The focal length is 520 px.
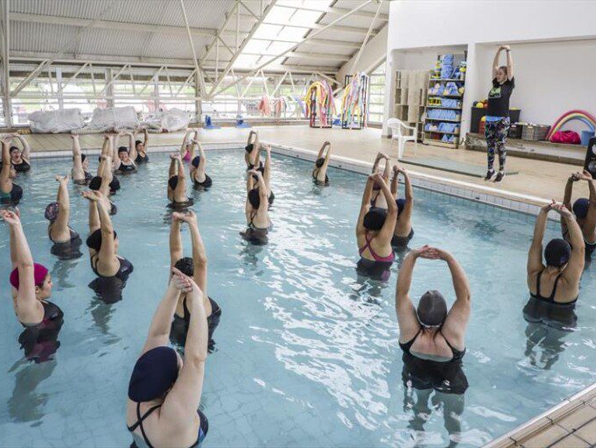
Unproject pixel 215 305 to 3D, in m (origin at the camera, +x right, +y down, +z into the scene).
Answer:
(-0.65, 0.64, 4.05)

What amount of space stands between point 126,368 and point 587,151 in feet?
30.6

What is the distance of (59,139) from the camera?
1444cm

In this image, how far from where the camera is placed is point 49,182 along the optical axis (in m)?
9.73

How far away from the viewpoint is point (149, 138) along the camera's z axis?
49.9ft

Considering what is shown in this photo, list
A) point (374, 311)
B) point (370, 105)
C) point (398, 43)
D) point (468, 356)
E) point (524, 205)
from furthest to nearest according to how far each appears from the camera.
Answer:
point (370, 105), point (398, 43), point (524, 205), point (374, 311), point (468, 356)

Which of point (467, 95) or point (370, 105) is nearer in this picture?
point (467, 95)

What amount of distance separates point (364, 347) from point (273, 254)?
2261 mm

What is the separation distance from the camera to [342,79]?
24513 millimetres

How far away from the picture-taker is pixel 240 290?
5.12m

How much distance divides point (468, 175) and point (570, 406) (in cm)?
733

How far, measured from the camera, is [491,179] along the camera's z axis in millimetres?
9122

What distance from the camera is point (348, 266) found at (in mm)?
5753

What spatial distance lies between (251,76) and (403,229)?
18.4 metres

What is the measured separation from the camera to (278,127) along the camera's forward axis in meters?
20.5

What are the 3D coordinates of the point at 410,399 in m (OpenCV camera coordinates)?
(0.74, 1.15, 3.40)

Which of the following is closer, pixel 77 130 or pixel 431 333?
pixel 431 333

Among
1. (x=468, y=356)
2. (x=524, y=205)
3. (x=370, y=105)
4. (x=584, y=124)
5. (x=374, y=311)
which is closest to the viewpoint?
(x=468, y=356)

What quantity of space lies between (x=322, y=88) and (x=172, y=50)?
5852mm

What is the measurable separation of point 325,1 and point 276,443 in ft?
61.6

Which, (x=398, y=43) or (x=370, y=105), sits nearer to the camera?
(x=398, y=43)

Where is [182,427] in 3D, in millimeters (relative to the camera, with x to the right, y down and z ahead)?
(-476, 837, 2124)

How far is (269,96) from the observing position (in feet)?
77.5
